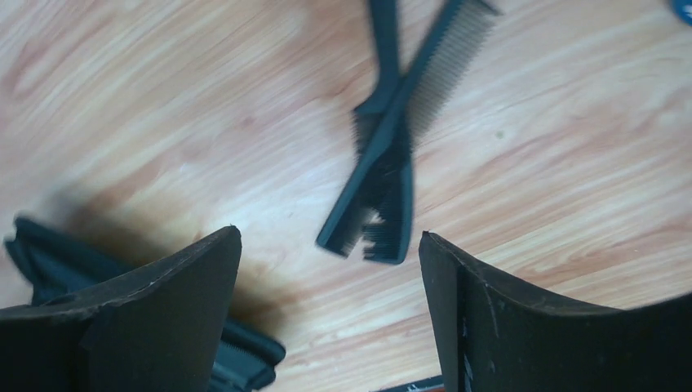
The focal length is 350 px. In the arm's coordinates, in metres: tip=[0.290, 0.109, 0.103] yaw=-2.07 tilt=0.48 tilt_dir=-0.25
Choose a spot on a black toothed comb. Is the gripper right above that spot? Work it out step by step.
Black toothed comb: pixel (405, 102)
Going straight down, the gripper lands at: (352, 167)
Error right in the picture ≈ 0.032 m
Error up in the picture ≈ 0.041 m
Picture right, in the arm's axes = (cos(yaw), sin(yaw)) = (cos(-2.07), sin(-2.07)) = (-0.479, -0.878)
Picture up, in the arm's axes = (-sin(yaw), cos(yaw)) = (0.878, -0.479)
Move = error right × picture right + error up × picture up = 0.032 × (-0.479, -0.878) + 0.041 × (0.878, -0.479) = (0.021, -0.048) m
Goal = tip + move = (0.290, 0.109) + (0.021, -0.048) = (0.311, 0.061) m
Distance to move = √(0.021² + (-0.048)²) = 0.052 m
Lined up (within 0.02 m)? 0.052 ≥ 0.02, so no
